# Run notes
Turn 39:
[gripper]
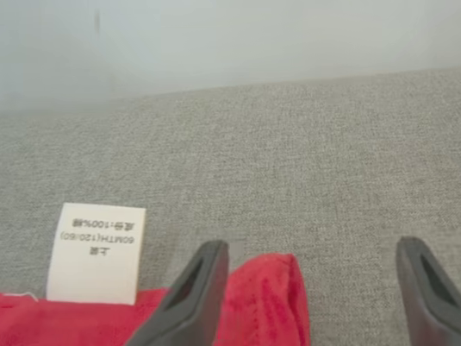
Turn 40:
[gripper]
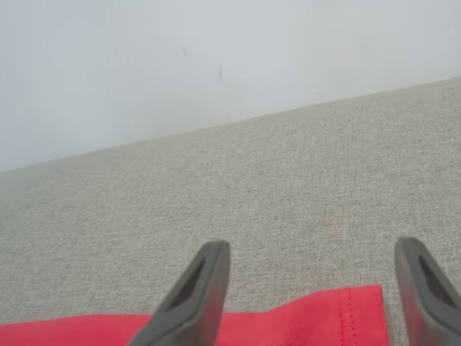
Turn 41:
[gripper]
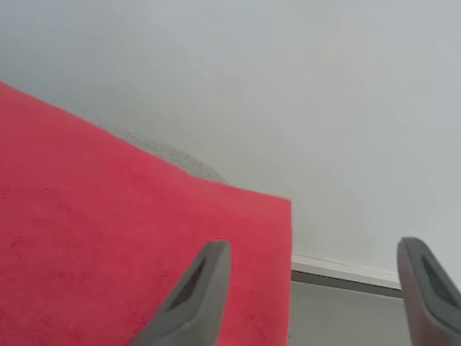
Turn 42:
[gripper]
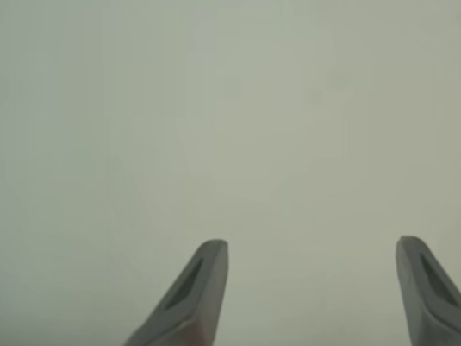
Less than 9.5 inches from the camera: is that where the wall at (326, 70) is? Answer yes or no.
no
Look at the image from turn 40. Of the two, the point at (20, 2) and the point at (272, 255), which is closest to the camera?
the point at (272, 255)
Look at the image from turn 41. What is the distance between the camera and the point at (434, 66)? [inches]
14.6 inches
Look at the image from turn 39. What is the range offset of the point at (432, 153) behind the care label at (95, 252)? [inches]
1.7 inches
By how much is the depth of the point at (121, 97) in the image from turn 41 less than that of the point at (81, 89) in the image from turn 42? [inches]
6.7 inches
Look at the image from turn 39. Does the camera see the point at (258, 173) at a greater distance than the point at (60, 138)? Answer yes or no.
no
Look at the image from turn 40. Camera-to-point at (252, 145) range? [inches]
13.7 inches
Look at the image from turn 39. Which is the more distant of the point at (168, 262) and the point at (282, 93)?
the point at (282, 93)
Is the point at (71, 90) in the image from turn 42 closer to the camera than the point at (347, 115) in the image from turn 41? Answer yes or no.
no
